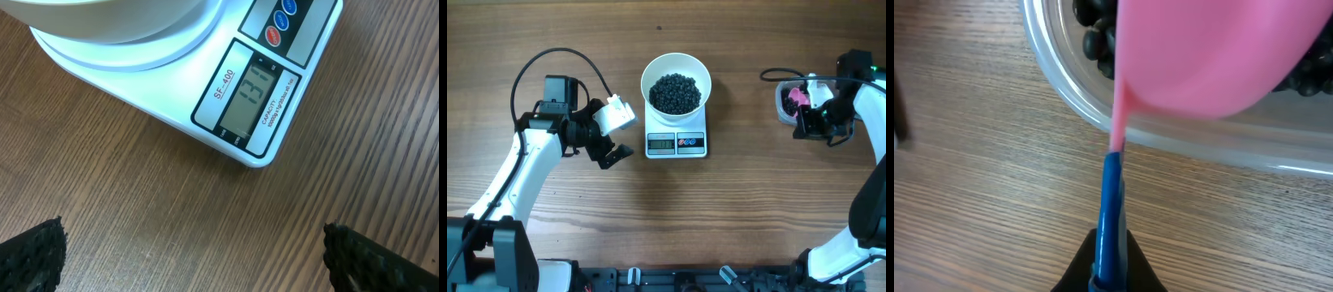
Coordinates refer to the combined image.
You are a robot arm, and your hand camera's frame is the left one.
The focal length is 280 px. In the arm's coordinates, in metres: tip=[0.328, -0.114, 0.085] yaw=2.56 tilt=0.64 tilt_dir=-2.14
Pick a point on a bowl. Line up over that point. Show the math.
Bowl: pixel (124, 22)
Spot straight below the gripper: (200, 213)
Offset right in the image: about -0.034 m
Offset up in the image: about 0.090 m
Image right, in the arm's axes = (cos(yaw), sin(yaw)) = (cos(2.56), sin(2.56)) = (-0.836, 0.549)
Image up, in the arm's axes = (-sin(yaw), cos(yaw)) = (-0.549, -0.836)
Move = offset right * image right + offset up * image up = -0.034 * (-0.836, 0.549) + 0.090 * (-0.549, -0.836) = (-0.021, -0.094) m
New position = tip + move = (0.328, -0.114) + (-0.021, -0.094) = (0.307, -0.208) m
Length of the move = sqrt((-0.021)^2 + (-0.094)^2) = 0.096 m
Lined up before the move (within 0.02 m)? 0.096 >= 0.02, so no
